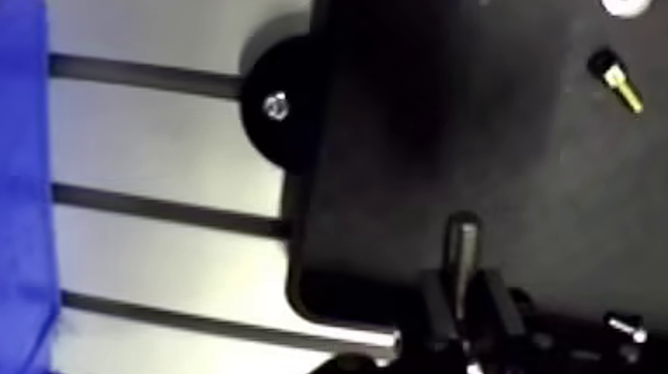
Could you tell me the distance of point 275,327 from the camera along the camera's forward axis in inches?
10.34

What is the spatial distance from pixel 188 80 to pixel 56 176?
0.063 m

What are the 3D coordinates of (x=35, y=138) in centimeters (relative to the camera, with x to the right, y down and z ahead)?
(-10.0, -1.7, 20.8)

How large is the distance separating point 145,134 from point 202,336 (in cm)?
8.8

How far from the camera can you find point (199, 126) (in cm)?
21.9

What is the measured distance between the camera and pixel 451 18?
195 mm

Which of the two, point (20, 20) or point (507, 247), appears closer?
point (20, 20)

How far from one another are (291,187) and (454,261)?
77mm

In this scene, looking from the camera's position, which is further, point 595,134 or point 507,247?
point 507,247

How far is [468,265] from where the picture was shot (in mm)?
168

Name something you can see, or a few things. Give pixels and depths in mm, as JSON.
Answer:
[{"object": "black tray", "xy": [564, 122], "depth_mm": 208}]

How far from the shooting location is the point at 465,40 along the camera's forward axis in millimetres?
198

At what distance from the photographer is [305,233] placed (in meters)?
0.220

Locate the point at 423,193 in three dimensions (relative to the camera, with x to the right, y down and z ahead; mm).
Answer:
(30, 2, 223)

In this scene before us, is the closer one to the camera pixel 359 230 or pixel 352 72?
pixel 352 72

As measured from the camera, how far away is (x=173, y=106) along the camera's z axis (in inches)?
8.49

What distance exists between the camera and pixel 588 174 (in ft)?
0.711

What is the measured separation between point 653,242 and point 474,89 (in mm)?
93
